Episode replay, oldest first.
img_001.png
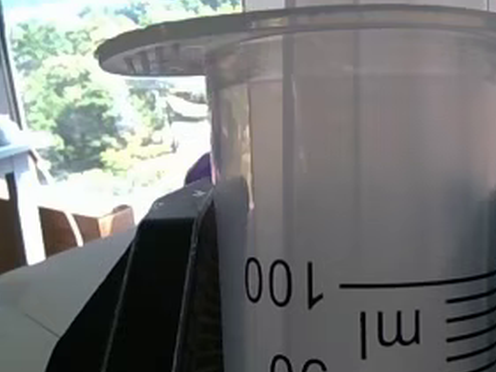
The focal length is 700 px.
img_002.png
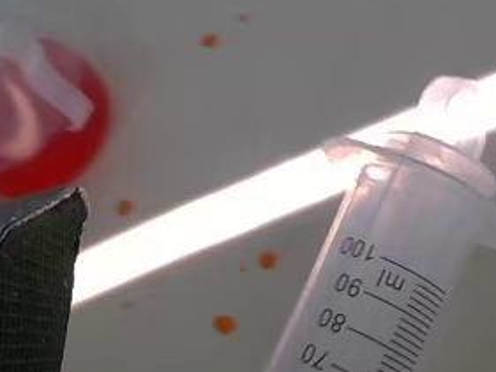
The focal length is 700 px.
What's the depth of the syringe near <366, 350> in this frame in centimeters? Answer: Approximately 15.5 centimetres.
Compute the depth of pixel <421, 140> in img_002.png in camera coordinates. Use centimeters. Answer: Approximately 17.1 centimetres.
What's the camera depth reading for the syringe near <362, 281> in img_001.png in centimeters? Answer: Approximately 7.6 centimetres.
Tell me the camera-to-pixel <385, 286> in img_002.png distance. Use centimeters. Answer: Approximately 15.8 centimetres.
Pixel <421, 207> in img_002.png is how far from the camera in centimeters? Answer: Approximately 16.2 centimetres.
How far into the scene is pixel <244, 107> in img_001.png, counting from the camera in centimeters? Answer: Approximately 8.3 centimetres.
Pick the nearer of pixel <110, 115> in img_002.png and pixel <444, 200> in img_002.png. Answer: Pixel <444, 200> in img_002.png.
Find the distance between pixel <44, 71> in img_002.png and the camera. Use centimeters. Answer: Approximately 26.0 centimetres.
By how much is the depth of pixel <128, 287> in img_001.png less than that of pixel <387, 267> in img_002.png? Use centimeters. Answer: 8.6 centimetres.
